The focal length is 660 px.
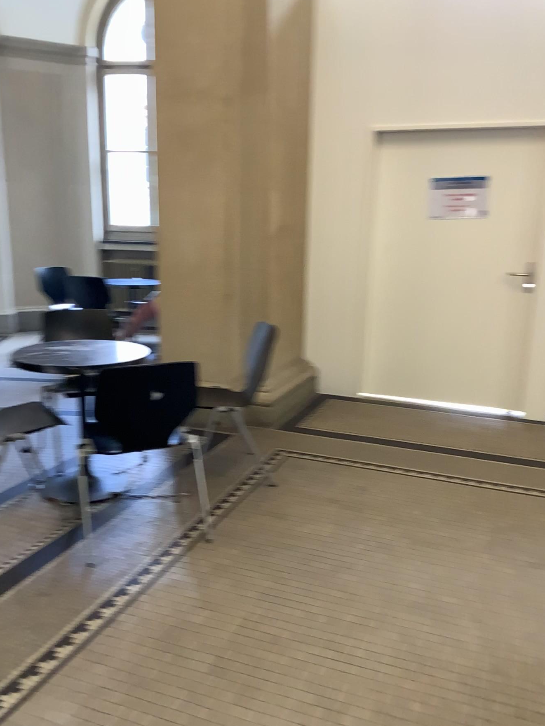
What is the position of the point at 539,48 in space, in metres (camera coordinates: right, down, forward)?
(1.73, -2.03, 4.27)

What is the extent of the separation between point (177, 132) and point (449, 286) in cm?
221

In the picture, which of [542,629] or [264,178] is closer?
[542,629]

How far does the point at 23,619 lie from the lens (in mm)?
2276

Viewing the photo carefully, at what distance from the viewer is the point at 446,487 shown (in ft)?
11.3

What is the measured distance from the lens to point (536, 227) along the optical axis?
454cm

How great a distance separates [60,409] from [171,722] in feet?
4.74

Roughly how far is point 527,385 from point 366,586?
274 centimetres

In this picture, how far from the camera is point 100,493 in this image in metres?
3.32

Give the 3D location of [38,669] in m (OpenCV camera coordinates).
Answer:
(-0.72, 0.95, 2.03)

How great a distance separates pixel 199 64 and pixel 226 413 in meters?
2.17

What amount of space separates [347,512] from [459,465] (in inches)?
37.1

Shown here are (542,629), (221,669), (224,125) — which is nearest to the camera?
(221,669)

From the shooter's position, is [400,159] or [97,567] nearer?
[97,567]

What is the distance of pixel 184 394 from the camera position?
108 inches

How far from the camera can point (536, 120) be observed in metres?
4.32

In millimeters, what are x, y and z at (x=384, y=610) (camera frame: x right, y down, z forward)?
(405, 894, 2350)

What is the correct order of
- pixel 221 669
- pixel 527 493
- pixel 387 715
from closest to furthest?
pixel 387 715, pixel 221 669, pixel 527 493

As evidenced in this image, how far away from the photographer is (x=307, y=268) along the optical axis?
4939 millimetres

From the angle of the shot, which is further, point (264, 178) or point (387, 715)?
point (264, 178)

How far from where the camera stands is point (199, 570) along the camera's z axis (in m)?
2.62

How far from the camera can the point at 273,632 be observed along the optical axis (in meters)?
2.22

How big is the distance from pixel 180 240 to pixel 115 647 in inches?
109
